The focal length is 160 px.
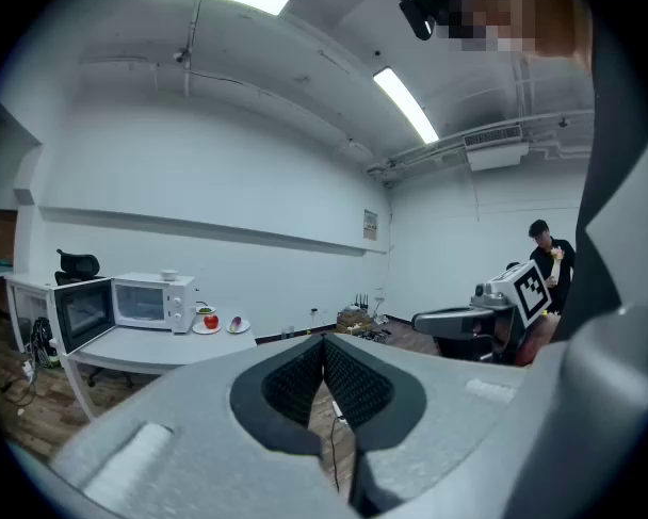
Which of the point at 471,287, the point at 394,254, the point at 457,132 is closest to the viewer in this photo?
the point at 457,132

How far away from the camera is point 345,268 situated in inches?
112.33

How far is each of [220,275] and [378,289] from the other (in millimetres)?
2926

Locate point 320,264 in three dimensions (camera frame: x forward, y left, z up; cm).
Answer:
(252.8, 5.9, -8.4)

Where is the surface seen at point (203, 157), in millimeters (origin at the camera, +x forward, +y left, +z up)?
(1367, 1360, 1137)

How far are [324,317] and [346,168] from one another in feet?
8.60

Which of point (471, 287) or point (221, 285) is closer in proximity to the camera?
point (221, 285)

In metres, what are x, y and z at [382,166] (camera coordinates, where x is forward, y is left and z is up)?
(2.740, -1.119, 1.793)

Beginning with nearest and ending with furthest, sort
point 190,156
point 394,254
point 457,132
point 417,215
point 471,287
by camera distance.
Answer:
point 190,156, point 457,132, point 471,287, point 417,215, point 394,254

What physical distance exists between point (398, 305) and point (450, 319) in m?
3.43

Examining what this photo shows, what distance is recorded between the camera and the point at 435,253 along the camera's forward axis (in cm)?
261.9

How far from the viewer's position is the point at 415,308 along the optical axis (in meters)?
2.86

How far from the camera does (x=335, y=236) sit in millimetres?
2505

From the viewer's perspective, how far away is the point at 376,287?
329.2 cm

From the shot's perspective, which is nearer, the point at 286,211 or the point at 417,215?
the point at 286,211

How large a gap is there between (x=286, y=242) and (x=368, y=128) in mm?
2238

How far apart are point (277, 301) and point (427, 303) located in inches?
104.45

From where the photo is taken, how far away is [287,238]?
86.40 inches

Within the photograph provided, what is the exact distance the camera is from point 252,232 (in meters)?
1.91

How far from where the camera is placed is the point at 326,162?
236.7cm

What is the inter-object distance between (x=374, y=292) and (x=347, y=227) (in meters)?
1.53

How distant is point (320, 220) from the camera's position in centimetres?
233.0
